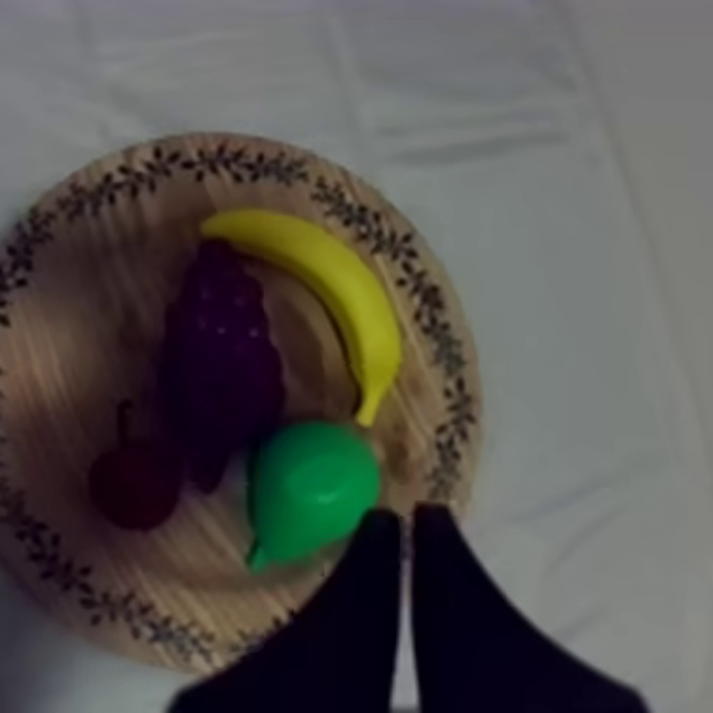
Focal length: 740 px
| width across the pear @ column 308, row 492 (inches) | 2.7 |
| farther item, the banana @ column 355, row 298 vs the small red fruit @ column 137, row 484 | banana |
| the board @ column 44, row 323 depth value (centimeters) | 35.0 |
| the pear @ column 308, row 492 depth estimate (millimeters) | 356 |
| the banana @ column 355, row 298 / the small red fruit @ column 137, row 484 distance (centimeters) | 15.1 |
